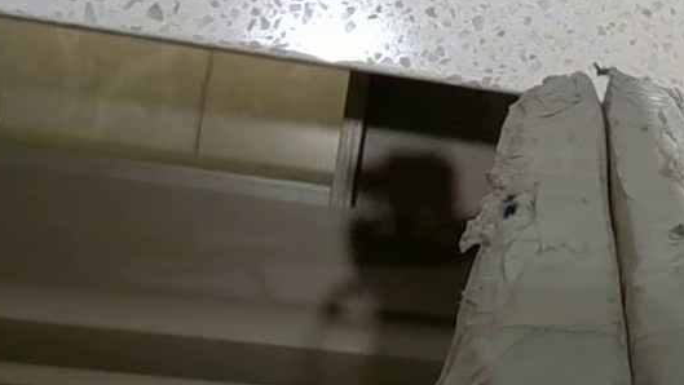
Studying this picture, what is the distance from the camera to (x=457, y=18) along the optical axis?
10.07 inches

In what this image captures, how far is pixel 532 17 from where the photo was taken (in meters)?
0.255

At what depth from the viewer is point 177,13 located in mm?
256

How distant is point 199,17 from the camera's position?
25.6cm

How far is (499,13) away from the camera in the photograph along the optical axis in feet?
0.838
